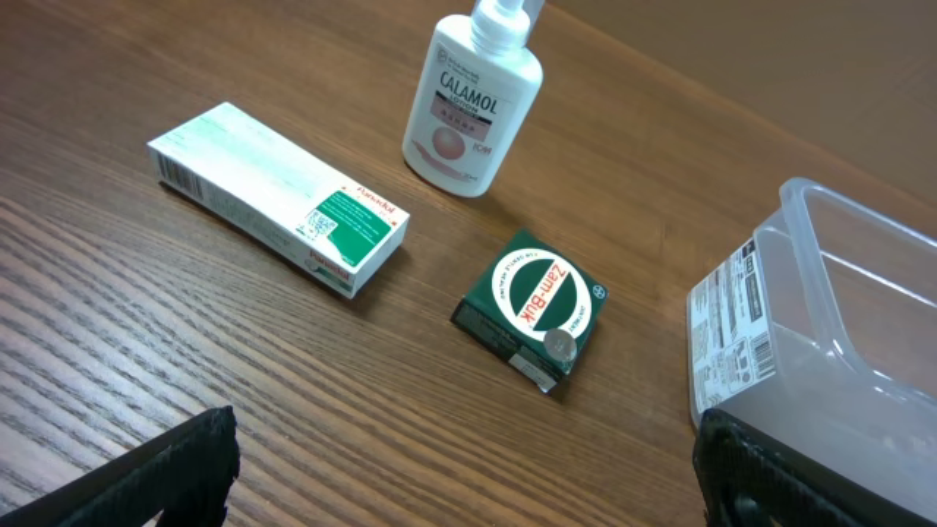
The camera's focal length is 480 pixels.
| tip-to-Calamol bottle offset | right 0.7 centimeters; up 5.4 centimeters; forward 18.7 centimeters |
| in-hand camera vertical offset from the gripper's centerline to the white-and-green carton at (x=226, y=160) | up 1.6 centimeters |
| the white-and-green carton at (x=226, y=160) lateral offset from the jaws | left 11.9 centimeters |
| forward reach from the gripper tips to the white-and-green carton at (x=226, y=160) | 16.0 centimeters |
